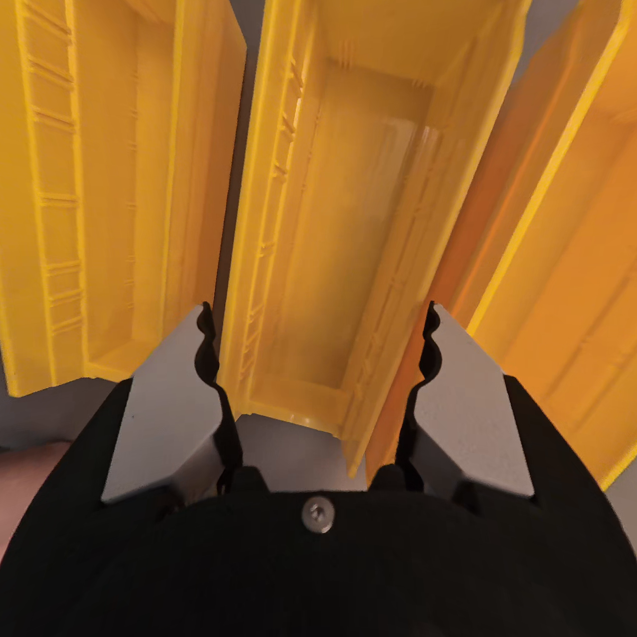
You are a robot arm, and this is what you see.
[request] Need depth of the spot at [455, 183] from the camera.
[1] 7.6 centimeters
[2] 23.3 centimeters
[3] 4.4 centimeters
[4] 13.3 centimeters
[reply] [4] 13.3 centimeters
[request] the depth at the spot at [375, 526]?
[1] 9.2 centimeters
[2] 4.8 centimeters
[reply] [2] 4.8 centimeters
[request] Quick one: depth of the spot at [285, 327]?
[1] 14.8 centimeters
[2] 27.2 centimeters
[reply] [2] 27.2 centimeters
